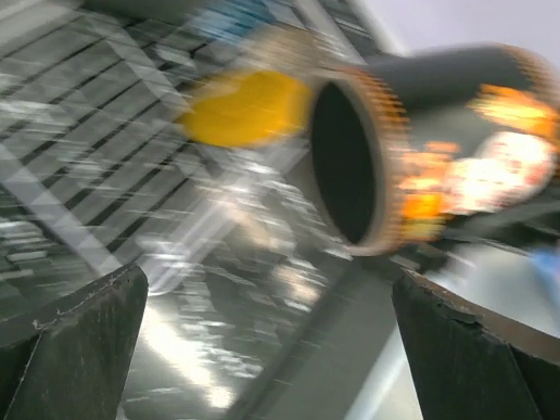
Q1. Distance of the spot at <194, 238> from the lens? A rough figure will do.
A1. Looking through the camera, the spot at <194, 238> is about 51 cm away.

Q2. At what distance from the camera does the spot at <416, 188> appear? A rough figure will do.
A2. The spot at <416, 188> has a depth from the camera of 20 cm.

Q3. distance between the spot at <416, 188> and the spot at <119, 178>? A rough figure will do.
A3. As the crow flies, the spot at <416, 188> to the spot at <119, 178> is 37 cm.

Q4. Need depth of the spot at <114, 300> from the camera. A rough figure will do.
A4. The image puts the spot at <114, 300> at a depth of 12 cm.

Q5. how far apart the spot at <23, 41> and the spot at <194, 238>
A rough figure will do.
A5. The actual distance between the spot at <23, 41> and the spot at <194, 238> is close to 29 cm.

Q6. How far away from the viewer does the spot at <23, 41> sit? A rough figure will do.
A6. The estimated depth of the spot at <23, 41> from the camera is 46 cm.

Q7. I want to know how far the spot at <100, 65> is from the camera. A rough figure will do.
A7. The spot at <100, 65> is at a depth of 49 cm.

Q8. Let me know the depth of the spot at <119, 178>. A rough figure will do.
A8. The estimated depth of the spot at <119, 178> from the camera is 48 cm.

